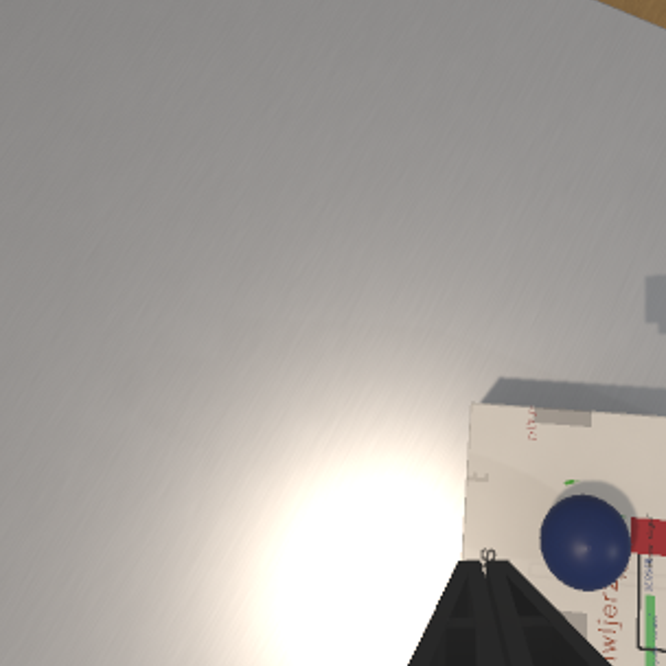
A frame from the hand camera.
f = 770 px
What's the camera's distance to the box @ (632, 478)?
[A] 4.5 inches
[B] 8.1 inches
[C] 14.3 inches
[C]

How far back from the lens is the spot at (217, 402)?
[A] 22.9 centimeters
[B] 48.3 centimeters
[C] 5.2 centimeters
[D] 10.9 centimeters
[B]

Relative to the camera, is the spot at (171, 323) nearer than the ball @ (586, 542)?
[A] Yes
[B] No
[B]

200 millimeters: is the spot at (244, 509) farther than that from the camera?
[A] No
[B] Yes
[B]

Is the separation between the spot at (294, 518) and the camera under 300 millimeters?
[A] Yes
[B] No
[B]

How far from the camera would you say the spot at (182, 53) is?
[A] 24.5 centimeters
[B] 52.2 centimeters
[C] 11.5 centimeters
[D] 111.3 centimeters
[B]

